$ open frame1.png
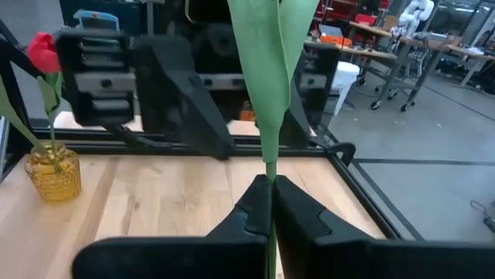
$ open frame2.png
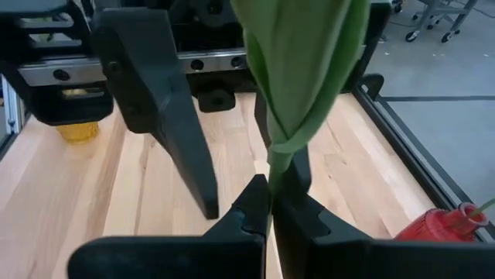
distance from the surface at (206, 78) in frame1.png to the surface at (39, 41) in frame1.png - 203 millimeters
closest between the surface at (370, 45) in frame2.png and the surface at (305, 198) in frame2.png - The surface at (305, 198) in frame2.png
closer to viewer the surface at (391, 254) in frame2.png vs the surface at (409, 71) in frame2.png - The surface at (391, 254) in frame2.png
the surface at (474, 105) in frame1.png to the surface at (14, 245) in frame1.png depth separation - 3973 millimeters
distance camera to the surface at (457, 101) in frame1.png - 4417 millimeters
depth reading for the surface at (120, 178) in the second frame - 410 millimeters
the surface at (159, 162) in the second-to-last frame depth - 575 millimeters
